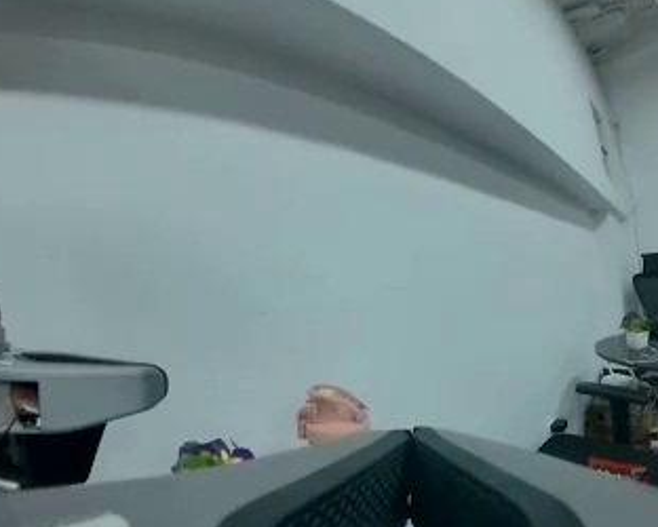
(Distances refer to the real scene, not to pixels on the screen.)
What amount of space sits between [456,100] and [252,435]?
784 mm

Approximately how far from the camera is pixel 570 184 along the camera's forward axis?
1164mm

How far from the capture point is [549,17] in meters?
1.232

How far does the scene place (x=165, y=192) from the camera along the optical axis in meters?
0.433

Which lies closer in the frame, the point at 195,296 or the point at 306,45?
the point at 195,296

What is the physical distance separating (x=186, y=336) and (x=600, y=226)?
7.647 feet

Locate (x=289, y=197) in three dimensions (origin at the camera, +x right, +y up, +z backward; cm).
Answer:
(-6.6, 11.0, -53.4)

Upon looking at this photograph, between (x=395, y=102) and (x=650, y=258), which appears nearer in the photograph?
(x=395, y=102)

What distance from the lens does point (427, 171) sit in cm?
73.0

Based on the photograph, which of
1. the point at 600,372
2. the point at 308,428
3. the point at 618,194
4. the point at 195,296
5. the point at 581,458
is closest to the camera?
the point at 308,428

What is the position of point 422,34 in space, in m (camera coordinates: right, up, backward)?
(0.158, 0.448, -0.522)

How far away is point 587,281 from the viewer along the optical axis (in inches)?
53.79

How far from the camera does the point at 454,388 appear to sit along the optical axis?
0.701 m

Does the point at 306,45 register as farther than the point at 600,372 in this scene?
No

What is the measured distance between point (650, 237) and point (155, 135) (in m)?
3.040

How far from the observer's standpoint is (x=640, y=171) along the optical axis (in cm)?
175.3

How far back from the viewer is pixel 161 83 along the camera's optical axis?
43.8cm

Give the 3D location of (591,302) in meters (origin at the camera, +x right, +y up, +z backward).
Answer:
(1.460, -0.220, -1.383)

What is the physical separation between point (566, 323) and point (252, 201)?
1370mm

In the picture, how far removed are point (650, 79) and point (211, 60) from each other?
3.266m

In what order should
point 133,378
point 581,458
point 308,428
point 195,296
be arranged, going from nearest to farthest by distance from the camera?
point 133,378 < point 308,428 < point 195,296 < point 581,458

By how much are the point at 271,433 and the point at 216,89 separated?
0.542 meters

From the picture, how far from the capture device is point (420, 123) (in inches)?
28.96
